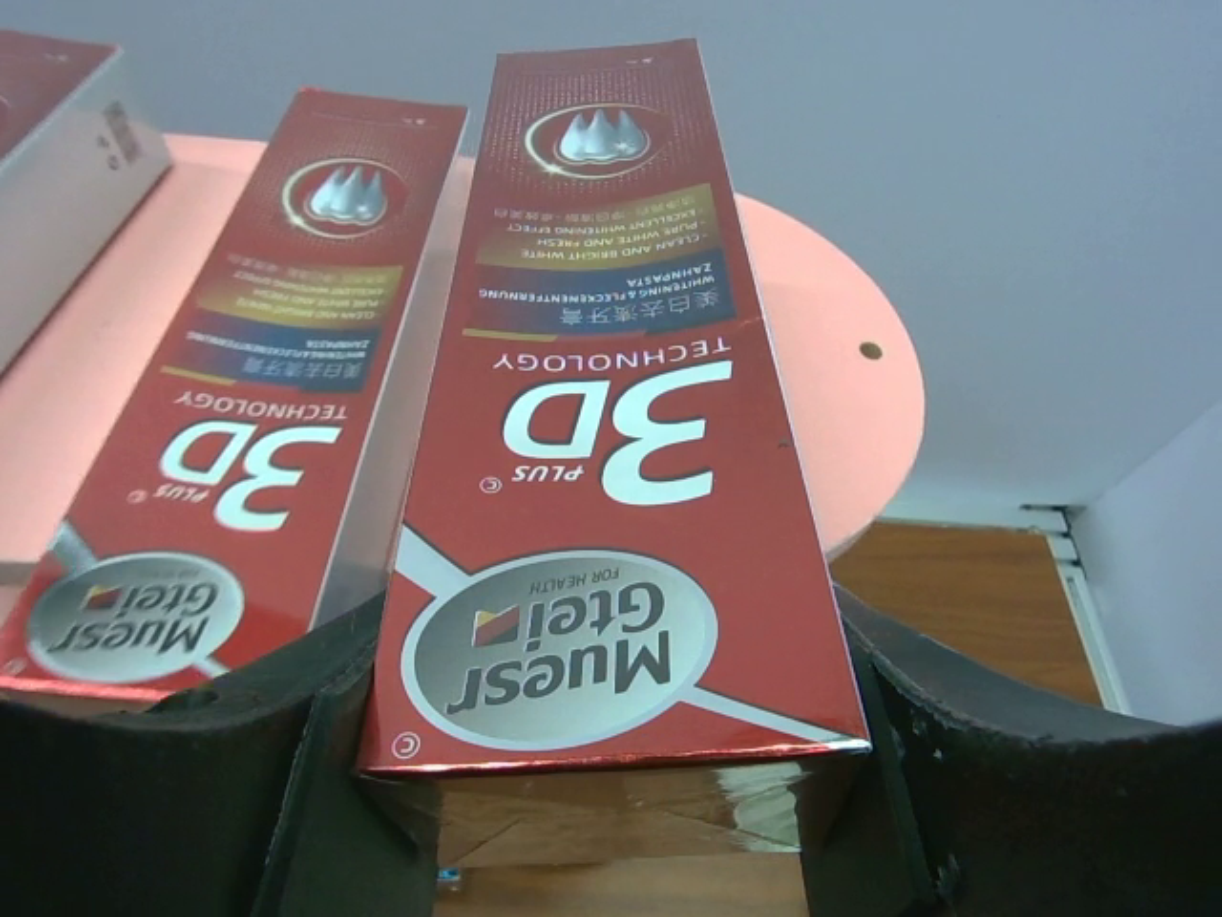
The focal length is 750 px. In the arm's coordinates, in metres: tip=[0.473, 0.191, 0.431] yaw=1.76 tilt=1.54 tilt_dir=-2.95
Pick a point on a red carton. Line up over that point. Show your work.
Red carton: pixel (613, 616)
Going straight down, the gripper lands at: (619, 560)
Error right in the image ≈ -0.006 m
Error up in the image ≈ -0.036 m
Image right, in the arm's axes = (cos(yaw), sin(yaw)) = (cos(1.76), sin(1.76)) = (-0.188, 0.982)
Image up, in the arm's axes = (-sin(yaw), cos(yaw)) = (-0.982, -0.188)
Move = error right × image right + error up × image up = -0.006 × (-0.188, 0.982) + (-0.036) × (-0.982, -0.188) = (0.036, 0.001) m
Goal = tip + move = (0.473, 0.191) + (0.036, 0.001) = (0.509, 0.192) m
Distance to move = √(0.036² + 0.001²) = 0.036 m
Lined up before moving (within 0.02 m)? 0.036 ≥ 0.02, so no
